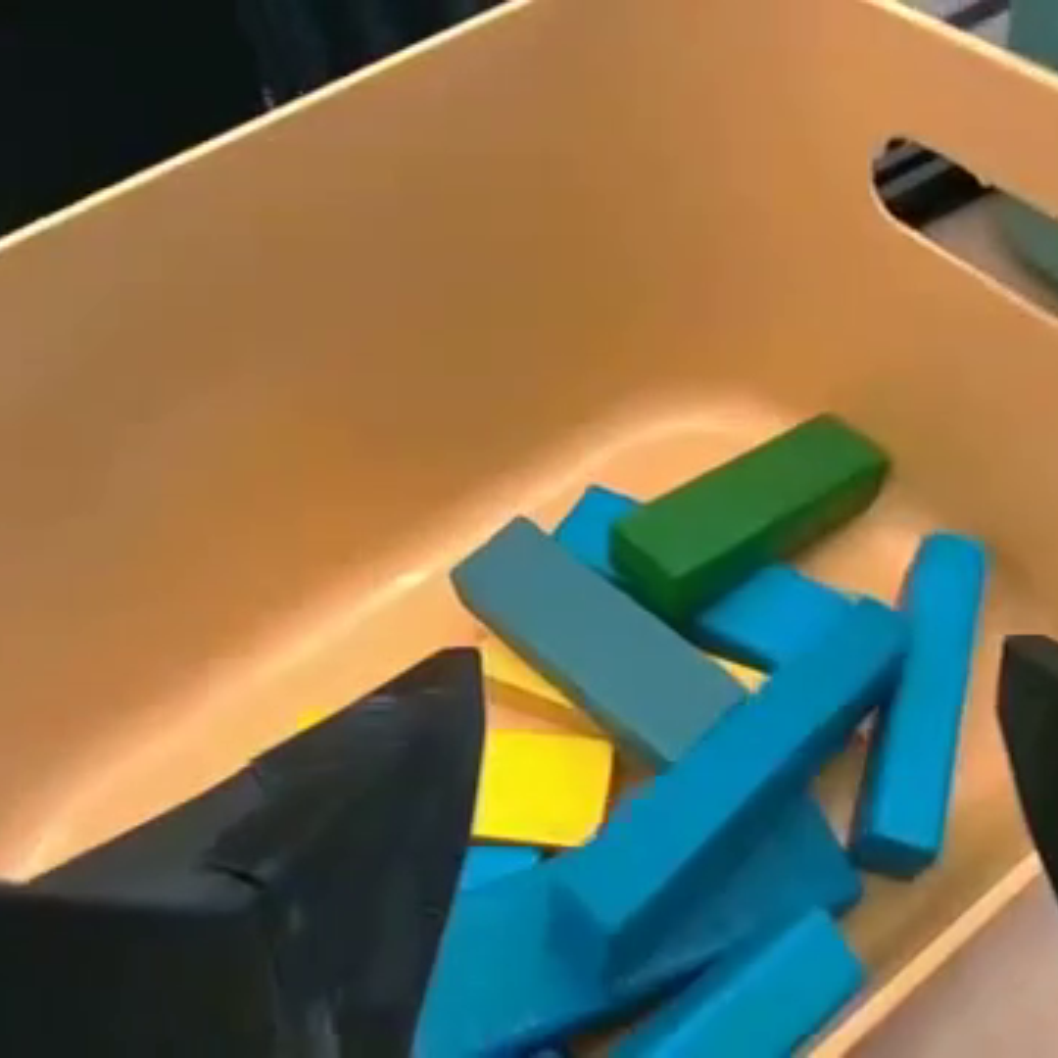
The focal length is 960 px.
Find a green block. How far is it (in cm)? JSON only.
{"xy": [759, 509], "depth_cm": 23.5}
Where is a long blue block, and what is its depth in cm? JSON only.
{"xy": [680, 827], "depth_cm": 17.8}
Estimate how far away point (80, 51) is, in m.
1.017
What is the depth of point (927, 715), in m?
0.198
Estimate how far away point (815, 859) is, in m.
0.196
